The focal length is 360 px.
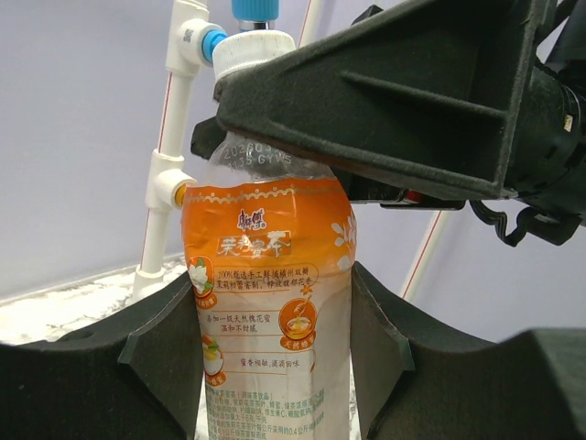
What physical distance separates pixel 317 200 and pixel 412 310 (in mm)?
41

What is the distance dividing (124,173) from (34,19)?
27.1cm

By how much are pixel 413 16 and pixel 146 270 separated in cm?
41.5

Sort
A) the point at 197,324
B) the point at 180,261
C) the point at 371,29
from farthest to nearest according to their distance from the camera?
the point at 180,261, the point at 197,324, the point at 371,29

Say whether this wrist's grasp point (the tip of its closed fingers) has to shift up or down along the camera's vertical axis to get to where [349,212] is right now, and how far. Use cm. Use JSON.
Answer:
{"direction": "up", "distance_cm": 2.3}

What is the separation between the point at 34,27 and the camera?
0.471 m

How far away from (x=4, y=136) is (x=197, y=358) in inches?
21.88

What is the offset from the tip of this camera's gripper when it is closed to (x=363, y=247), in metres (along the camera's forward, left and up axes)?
(0.649, -0.157, -0.031)

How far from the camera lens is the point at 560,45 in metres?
0.173

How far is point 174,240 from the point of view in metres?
0.859

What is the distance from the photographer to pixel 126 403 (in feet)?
0.232

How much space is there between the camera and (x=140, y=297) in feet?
1.445

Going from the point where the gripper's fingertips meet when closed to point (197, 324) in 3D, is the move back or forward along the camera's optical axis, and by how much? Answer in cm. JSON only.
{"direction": "back", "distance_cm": 3.1}

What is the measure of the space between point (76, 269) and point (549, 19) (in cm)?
76.1

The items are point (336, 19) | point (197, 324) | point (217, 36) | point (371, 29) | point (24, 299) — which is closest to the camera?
point (371, 29)

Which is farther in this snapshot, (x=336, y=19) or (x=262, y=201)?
(x=336, y=19)

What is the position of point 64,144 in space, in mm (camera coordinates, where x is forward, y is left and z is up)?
(564, 368, 127)

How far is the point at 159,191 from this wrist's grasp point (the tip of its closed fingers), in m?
0.280

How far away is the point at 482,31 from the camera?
0.368ft

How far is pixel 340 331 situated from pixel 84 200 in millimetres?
647

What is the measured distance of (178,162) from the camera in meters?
0.391

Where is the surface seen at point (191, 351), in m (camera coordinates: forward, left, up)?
(0.113, 0.033, -0.040)

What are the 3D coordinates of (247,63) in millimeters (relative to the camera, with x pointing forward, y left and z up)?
(115, 16, 51)

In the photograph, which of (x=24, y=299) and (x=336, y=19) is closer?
(x=24, y=299)

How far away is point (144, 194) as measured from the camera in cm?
73.3

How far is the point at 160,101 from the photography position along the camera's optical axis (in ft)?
2.212

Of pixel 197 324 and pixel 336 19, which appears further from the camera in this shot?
pixel 336 19
